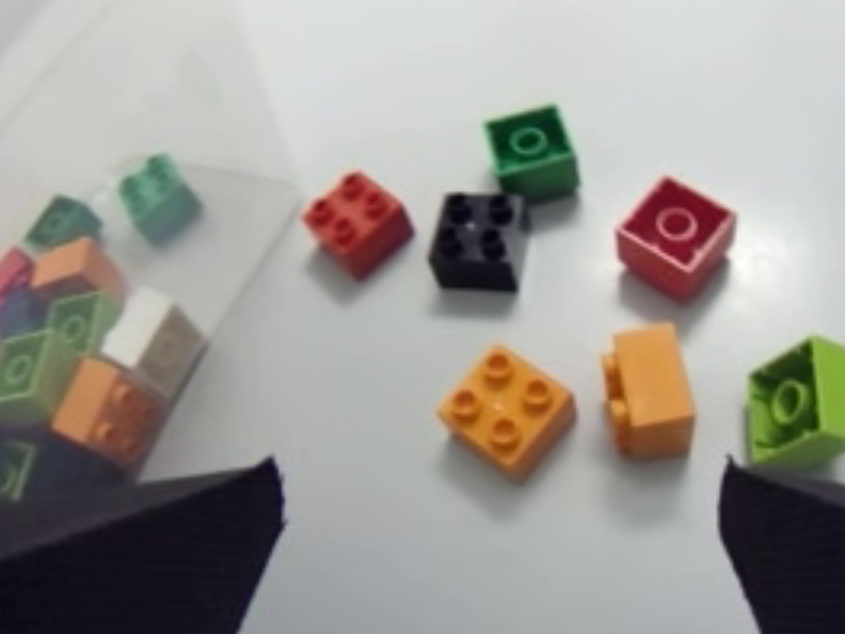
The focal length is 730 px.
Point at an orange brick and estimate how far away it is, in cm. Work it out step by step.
Pixel: (510, 411)
Edge pixels: (469, 376), (549, 445)
Size in the image = sqrt((549 - 469)**2 + (445 - 376)**2) = 106 px
Actual size ~ 3.4 cm
Distance from the camera = focal length * actual size / size in the image = 730 * 3.4 / 106 = 23.4 cm
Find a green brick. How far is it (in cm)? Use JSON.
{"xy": [801, 385], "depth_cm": 20.3}
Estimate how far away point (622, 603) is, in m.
0.20
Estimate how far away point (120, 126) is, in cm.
20.4
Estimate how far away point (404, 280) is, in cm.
28.2
